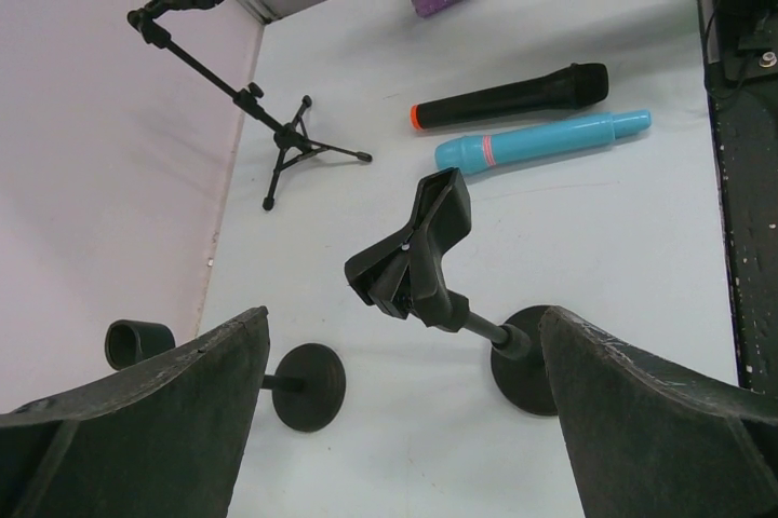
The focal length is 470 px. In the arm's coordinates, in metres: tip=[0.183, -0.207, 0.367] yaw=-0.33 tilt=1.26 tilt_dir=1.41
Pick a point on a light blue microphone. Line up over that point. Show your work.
Light blue microphone: pixel (473, 153)
Spot straight below the gripper: (587, 391)
Gap right in the picture ~ -0.087 m
Gap up in the picture ~ 0.272 m
Picture right, in the arm's axes = (cos(yaw), sin(yaw)) = (cos(-0.33), sin(-0.33)) = (0.946, -0.324)
Picture up, in the arm's axes = (-sin(yaw), cos(yaw)) = (0.324, 0.946)
Move = gap right * picture right + gap up * picture up = -0.087 * (0.946, -0.324) + 0.272 * (0.324, 0.946) = (0.006, 0.285) m
Target = tip + move = (0.183, -0.207) + (0.006, 0.285) = (0.189, 0.078) m
Length of the move = sqrt(0.006**2 + 0.285**2) = 0.285 m
Lined up already (within 0.02 m)? 0.285 >= 0.02, so no
